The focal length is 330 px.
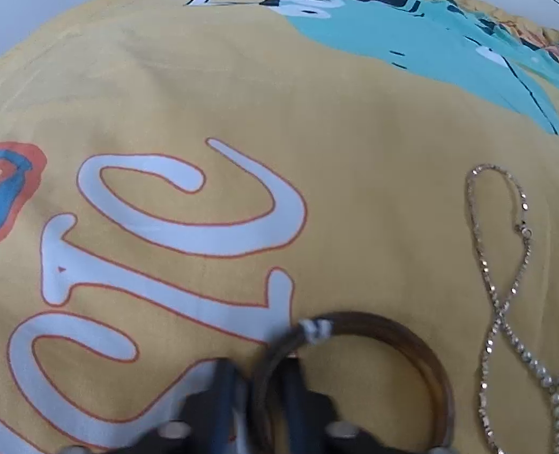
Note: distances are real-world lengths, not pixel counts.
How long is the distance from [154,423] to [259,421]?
0.033 meters

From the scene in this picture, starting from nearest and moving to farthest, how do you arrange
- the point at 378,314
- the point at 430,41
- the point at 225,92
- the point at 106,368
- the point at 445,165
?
the point at 106,368 → the point at 378,314 → the point at 445,165 → the point at 225,92 → the point at 430,41

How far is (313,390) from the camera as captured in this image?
0.097 meters

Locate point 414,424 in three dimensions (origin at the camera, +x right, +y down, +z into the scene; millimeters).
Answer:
(48, 65, 91)

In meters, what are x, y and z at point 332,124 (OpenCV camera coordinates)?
(0.030, -0.059, 0.179)

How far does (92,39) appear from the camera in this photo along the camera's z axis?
0.284 metres

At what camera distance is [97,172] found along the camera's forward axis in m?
0.146

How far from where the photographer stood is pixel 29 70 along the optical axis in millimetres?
262

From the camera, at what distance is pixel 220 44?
246mm

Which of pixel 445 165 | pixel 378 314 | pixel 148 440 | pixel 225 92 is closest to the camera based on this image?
pixel 148 440

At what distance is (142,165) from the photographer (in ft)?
0.486

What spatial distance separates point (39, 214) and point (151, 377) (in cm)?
10.1

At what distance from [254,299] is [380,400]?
5.7 cm

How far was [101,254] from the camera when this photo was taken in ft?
0.387

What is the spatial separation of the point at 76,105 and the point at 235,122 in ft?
0.399

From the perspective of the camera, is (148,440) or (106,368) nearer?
(148,440)

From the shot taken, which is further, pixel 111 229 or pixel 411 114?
pixel 411 114

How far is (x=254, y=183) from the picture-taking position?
0.476 feet

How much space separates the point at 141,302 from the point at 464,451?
0.130 meters

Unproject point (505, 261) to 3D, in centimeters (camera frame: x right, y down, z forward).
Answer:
(11.0, 1.2, 13.2)

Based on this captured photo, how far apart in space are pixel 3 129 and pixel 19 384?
0.695 ft

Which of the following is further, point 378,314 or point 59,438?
point 378,314

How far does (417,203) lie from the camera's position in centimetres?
14.8
